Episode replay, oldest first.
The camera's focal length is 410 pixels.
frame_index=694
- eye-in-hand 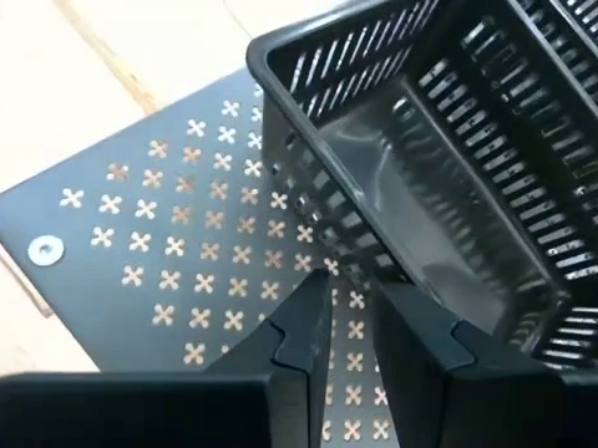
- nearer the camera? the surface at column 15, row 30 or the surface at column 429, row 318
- The surface at column 429, row 318
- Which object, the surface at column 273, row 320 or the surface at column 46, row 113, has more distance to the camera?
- The surface at column 46, row 113
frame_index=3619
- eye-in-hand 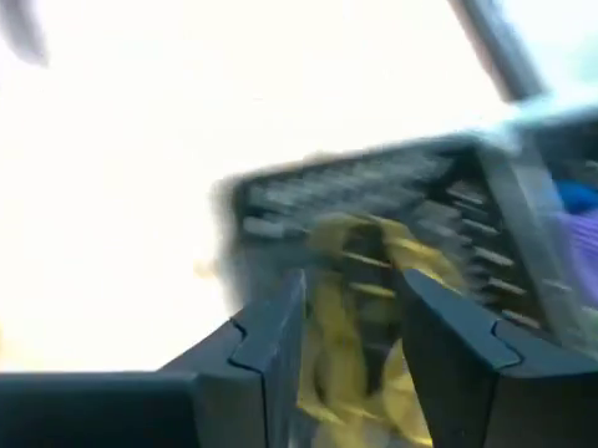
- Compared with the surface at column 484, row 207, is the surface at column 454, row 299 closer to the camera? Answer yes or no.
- Yes
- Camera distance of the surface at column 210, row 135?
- Approximately 35.7 centimetres
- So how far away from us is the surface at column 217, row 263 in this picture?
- Approximately 33.2 centimetres
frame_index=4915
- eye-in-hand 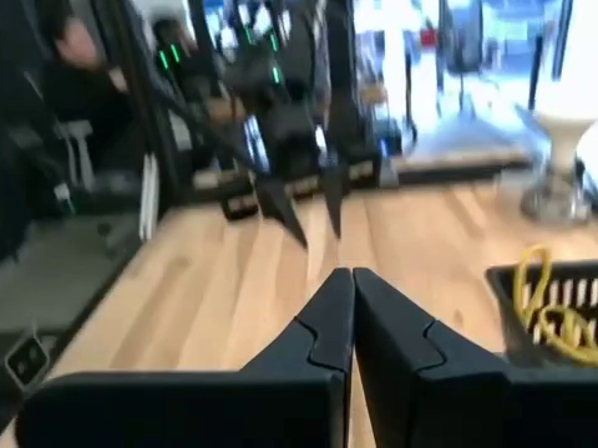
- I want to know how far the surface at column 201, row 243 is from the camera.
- Approximately 66.7 centimetres
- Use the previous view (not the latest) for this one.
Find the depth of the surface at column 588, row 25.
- Approximately 50.5 centimetres
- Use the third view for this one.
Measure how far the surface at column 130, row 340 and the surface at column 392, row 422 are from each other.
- Approximately 47.3 centimetres
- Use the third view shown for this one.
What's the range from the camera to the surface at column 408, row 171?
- Approximately 78.0 centimetres
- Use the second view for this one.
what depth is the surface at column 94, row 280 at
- Approximately 31.0 centimetres
